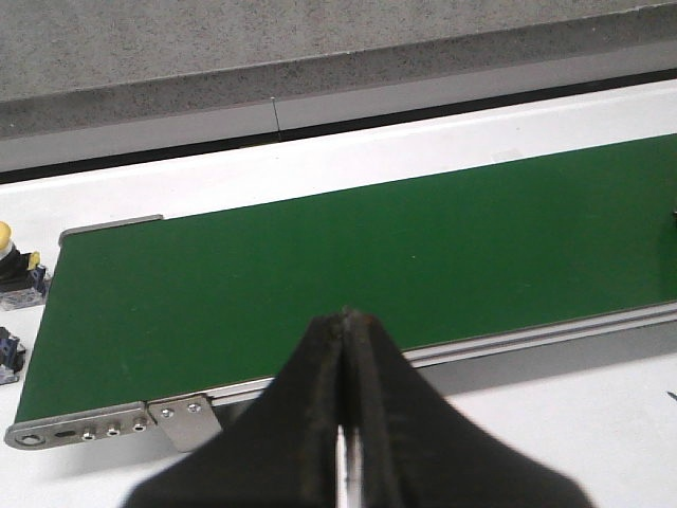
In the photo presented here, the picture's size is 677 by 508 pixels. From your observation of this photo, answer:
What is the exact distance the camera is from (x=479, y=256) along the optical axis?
1.170 feet

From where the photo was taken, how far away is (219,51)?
0.522 m

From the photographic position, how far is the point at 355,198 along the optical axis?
405 millimetres

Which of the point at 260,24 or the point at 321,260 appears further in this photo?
the point at 260,24

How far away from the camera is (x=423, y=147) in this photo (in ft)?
1.798

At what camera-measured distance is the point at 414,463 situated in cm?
6.5

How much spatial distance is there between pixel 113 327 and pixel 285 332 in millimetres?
113

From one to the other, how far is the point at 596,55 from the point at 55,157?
0.586 m

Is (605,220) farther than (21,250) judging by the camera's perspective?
No

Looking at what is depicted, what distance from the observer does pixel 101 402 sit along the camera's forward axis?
30.3 cm

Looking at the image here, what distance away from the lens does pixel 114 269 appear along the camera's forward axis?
14.67 inches

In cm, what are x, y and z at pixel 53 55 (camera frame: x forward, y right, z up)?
(53.7, -29.4, 18.0)

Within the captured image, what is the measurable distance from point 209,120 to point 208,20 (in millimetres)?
116

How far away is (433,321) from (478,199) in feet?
0.382

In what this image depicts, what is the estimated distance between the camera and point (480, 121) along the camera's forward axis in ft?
1.871

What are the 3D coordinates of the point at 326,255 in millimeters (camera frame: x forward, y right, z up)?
(368, -9, -18)

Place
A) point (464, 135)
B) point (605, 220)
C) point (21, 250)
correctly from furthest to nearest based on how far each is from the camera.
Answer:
point (464, 135), point (21, 250), point (605, 220)

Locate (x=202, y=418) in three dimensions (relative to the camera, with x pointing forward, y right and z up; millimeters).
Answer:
(318, -83, -114)

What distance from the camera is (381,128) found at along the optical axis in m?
0.577

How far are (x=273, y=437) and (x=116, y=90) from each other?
497mm

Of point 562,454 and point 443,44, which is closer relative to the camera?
point 562,454

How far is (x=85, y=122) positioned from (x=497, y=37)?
0.418 m

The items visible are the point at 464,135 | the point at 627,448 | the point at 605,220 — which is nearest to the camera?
the point at 627,448
